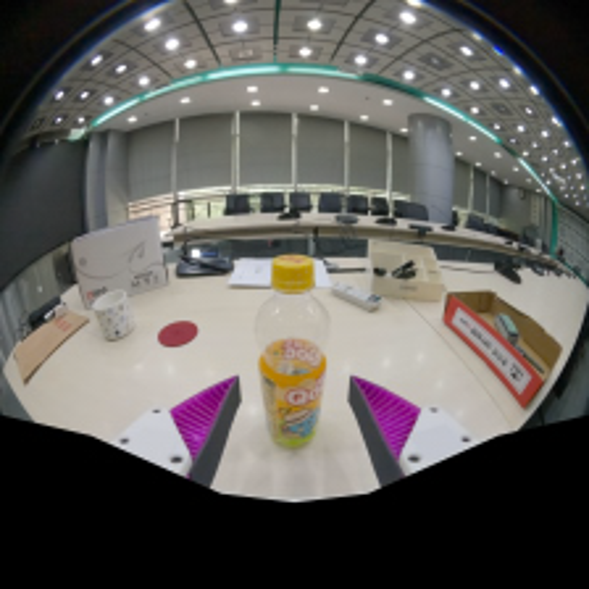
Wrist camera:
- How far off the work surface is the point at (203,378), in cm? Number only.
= 0.0
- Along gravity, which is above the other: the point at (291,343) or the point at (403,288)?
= point at (291,343)
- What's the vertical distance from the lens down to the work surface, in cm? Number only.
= 25.9
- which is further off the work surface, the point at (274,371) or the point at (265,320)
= point at (265,320)
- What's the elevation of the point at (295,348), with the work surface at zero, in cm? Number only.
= 15.4
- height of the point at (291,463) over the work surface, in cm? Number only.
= 0.0
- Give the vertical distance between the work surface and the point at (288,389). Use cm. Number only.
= 11.3
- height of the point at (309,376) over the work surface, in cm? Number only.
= 12.3
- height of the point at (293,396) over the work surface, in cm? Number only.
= 10.4
